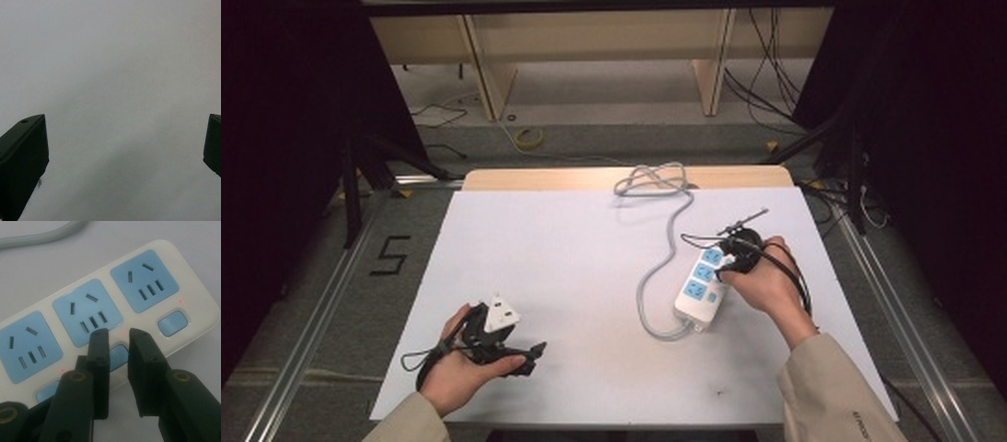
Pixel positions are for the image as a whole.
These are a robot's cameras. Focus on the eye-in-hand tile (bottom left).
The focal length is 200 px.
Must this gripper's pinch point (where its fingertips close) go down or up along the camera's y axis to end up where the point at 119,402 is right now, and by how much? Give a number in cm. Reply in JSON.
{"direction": "down", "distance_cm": 4.5}

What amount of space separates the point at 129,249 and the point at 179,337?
88 mm

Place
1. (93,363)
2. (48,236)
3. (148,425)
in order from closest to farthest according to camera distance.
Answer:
(93,363) < (148,425) < (48,236)

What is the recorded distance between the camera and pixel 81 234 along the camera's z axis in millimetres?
169

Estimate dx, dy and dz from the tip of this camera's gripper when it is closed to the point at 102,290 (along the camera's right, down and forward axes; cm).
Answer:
(-0.8, -3.3, 1.5)

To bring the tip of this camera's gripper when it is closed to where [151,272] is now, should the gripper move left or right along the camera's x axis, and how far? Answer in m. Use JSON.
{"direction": "right", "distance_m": 0.023}

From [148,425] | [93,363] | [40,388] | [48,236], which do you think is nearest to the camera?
[93,363]

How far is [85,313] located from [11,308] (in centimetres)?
6.9

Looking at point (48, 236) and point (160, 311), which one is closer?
point (160, 311)

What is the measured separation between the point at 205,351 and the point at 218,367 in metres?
0.015

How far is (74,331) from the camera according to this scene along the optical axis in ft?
0.398

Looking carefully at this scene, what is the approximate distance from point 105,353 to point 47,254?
0.122 m

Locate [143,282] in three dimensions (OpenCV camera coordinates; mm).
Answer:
(22, -32, 130)

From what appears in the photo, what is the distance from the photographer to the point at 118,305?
0.126 meters

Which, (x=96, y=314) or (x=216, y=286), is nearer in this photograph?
(x=96, y=314)

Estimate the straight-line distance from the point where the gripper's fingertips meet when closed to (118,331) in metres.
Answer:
0.012

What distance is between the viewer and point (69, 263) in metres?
0.163

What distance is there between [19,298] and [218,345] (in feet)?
0.522

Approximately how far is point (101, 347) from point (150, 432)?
0.092m

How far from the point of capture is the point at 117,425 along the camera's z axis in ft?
0.463

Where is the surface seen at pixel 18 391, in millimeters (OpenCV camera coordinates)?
(-53, 35, 113)

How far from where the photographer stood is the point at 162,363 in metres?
0.074

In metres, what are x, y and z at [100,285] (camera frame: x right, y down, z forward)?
(-0.006, -0.030, 0.128)

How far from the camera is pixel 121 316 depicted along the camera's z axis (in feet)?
0.409

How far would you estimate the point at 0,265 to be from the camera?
0.160m

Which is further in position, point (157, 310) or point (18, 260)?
point (18, 260)

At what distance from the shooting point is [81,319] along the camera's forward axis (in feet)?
0.403
